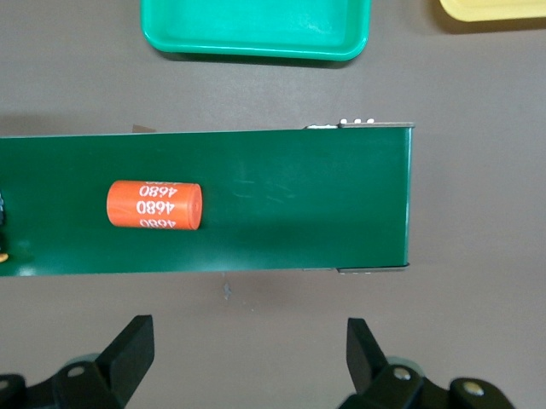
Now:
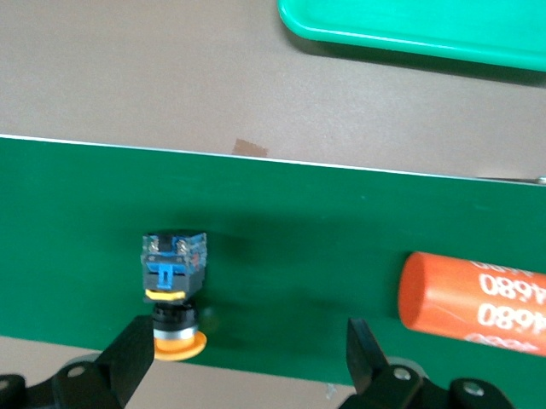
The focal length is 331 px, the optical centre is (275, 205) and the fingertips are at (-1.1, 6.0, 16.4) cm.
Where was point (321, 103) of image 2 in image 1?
[187, 93]
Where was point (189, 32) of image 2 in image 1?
[87, 52]
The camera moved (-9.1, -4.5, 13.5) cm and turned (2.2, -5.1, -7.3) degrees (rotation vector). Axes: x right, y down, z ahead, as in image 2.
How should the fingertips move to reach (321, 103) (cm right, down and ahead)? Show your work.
Match in image 1: (187, 93)
Lens distortion: small
With the camera's turn undone = (187, 93) rotated by (-2.2, 5.1, 7.3) degrees = (232, 101)
Parallax in x = 232 - 321 = -89 px
Pixels from centre = 232 - 275 = -43 px
Depth = (focal length * move right - pixels from centre * move ahead) / parallax = (331 * (-9.1) - (-43) * 13.5) / (-89) = (-3012.1 - (-580.5)) / (-89) = -2431.6 / (-89) = 27.3 cm
Right of the camera = (x - centre x) * depth / focal length = (321 - 275) * 27.3 / 331 = 3.8 cm
Down from the camera = (y - centre y) * depth / focal length = (103 - 205) * 27.3 / 331 = -8.4 cm
Offset = (right, down, depth) - fingertips = (3.8, -8.4, 27.3) - (-1.1, 6.0, 16.4) = (4.9, -14.4, 10.9) cm
If I closed now, would that point be between the fingertips? no
